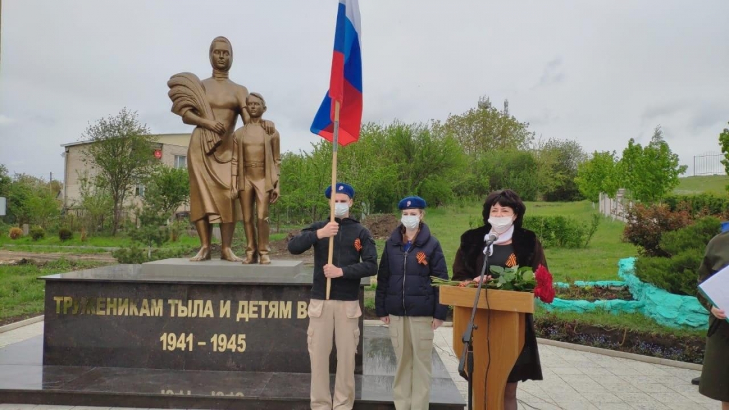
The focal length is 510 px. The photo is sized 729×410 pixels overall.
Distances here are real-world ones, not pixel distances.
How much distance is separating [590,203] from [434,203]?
14.0m

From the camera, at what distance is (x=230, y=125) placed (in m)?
5.90

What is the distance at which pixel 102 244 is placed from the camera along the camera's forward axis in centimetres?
2191

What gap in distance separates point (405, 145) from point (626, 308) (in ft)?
63.5

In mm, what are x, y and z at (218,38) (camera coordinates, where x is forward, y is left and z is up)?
(5836, 1681, 1913)

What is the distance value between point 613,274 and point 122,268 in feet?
33.4

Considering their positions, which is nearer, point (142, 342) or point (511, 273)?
point (511, 273)

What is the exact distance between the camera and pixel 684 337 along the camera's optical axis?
645cm

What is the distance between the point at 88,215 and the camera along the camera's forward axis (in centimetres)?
2448

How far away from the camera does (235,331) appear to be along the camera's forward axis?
16.5 ft

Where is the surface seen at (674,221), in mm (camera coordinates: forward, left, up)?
(9320, -5697, -305)

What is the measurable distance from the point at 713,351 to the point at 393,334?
2.18 m

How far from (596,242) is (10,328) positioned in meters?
16.3

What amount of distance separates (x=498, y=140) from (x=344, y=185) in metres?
44.3

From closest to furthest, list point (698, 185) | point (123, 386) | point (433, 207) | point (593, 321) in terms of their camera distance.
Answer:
point (123, 386) < point (593, 321) < point (433, 207) < point (698, 185)

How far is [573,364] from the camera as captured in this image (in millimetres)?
6043

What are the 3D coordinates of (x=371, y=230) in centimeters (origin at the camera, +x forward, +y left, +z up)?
(1872, -28, -95)

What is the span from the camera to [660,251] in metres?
9.68

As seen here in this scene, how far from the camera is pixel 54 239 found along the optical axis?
23.2 metres

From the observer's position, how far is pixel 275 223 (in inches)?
1213

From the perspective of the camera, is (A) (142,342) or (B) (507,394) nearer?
(B) (507,394)

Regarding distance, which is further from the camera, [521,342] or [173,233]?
[173,233]

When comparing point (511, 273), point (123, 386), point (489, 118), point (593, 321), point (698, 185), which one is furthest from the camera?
point (489, 118)
